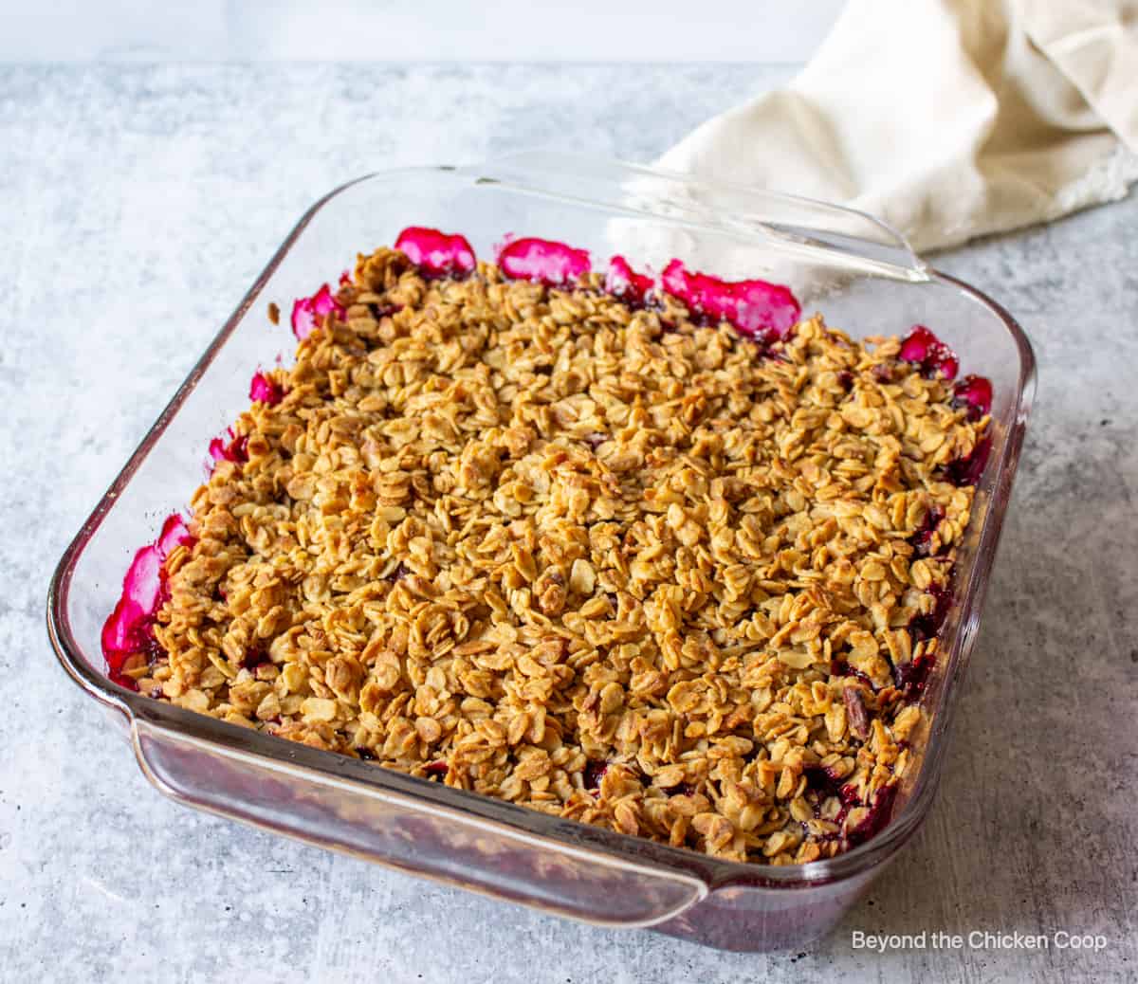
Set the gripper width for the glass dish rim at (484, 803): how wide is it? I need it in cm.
22.8cm.

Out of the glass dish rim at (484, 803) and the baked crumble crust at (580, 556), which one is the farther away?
The baked crumble crust.

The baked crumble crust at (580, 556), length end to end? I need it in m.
0.210m.

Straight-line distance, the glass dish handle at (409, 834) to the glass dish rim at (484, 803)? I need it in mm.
27mm.

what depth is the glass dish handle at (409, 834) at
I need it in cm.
50.4cm.

